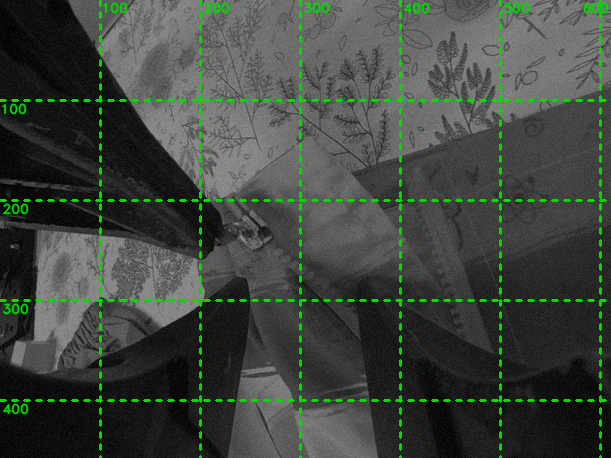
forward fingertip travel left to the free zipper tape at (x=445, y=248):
0.017 m.
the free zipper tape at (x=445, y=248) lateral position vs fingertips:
Right: 0.056 m.
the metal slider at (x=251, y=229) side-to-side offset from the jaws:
Left: 0.016 m.
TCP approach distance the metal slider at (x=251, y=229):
0.005 m.
